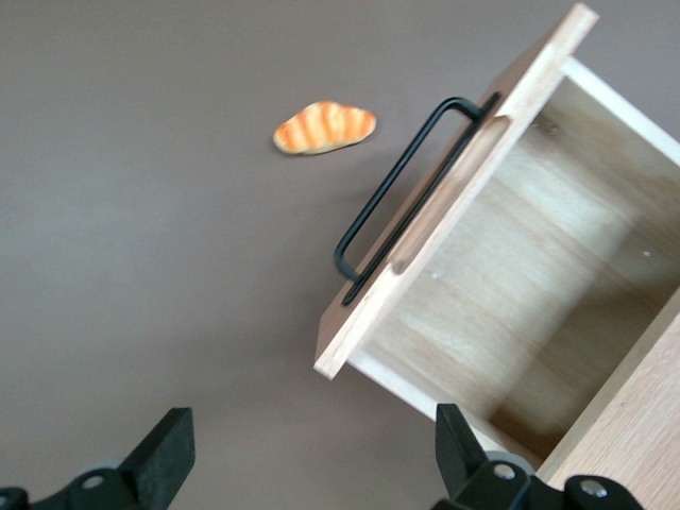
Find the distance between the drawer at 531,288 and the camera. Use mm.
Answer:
Approx. 396 mm
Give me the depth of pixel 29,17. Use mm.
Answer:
Approx. 543 mm
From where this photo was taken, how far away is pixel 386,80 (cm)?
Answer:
Approx. 56.3 cm
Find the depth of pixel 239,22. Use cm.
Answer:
Approx. 55.1 cm
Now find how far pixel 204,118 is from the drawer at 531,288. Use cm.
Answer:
Approx. 46.2 cm
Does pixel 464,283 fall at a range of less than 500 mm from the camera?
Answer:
Yes
